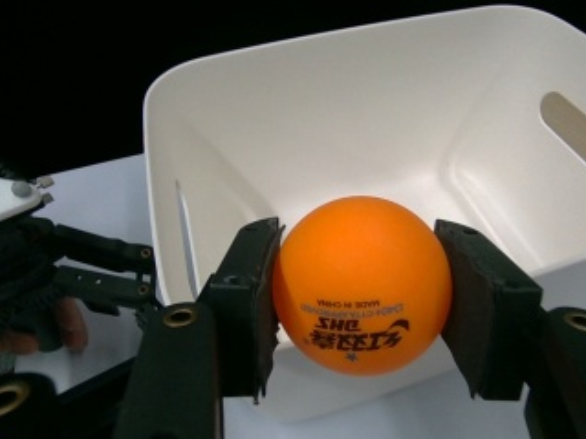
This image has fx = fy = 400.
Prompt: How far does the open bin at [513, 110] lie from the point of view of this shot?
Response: The open bin at [513, 110] is at a depth of 28.8 centimeters.

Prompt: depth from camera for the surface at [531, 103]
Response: The surface at [531, 103] is at a depth of 27.4 centimeters.

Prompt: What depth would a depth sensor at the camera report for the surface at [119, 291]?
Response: Measured from the camera, the surface at [119, 291] is 21.3 centimeters away.

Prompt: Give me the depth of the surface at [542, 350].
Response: In this image, the depth of the surface at [542, 350] is roughly 6.4 centimeters.

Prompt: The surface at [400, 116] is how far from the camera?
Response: The camera sees the surface at [400, 116] at a depth of 30.4 centimeters.

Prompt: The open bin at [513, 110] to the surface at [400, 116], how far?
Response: Straight-line distance, the open bin at [513, 110] to the surface at [400, 116]: 8.4 centimeters.

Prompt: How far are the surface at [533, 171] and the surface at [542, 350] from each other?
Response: The distance of the surface at [533, 171] from the surface at [542, 350] is about 26.8 centimeters.

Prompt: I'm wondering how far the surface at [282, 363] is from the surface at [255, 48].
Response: Going straight from the surface at [255, 48] to the surface at [282, 363] covers 17.9 centimeters.

